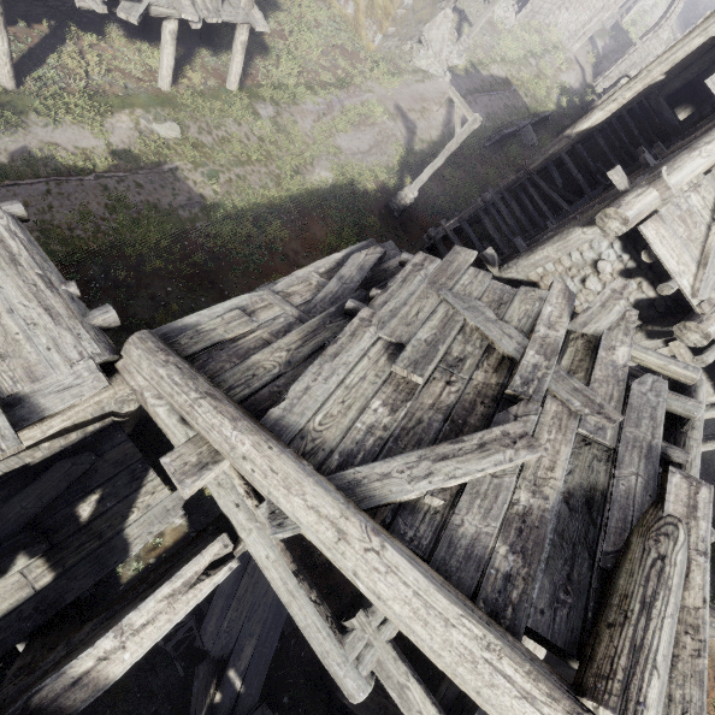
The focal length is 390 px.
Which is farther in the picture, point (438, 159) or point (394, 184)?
point (394, 184)

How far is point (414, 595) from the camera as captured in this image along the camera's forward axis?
2700 millimetres

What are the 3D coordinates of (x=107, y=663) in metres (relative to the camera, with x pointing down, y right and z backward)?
(2.81, -2.30, -3.49)

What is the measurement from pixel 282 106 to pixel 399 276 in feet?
44.6

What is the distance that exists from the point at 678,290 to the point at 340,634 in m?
8.31

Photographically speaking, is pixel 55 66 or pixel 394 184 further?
pixel 394 184

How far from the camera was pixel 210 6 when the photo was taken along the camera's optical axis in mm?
11615

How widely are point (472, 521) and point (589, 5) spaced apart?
44.9m

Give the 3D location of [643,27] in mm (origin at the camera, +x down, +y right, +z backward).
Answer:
(-38191, 33000, -45140)

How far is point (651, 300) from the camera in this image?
7.93 m

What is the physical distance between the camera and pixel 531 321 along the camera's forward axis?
5096mm

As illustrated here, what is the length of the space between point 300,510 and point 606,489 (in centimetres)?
285

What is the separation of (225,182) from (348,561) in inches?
508

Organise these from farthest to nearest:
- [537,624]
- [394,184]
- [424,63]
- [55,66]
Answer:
[424,63]
[394,184]
[55,66]
[537,624]

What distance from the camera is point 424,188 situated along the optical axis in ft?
60.2

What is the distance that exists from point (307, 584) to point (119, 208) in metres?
10.7

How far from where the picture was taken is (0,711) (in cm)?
323

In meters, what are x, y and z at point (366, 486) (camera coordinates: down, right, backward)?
(1.14, 0.08, -3.38)

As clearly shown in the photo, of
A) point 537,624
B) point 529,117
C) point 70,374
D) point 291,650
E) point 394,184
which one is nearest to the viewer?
point 537,624

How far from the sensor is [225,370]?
4585mm

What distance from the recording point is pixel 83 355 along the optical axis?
4201mm

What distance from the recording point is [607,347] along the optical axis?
191 inches

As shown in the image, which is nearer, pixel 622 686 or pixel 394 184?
pixel 622 686
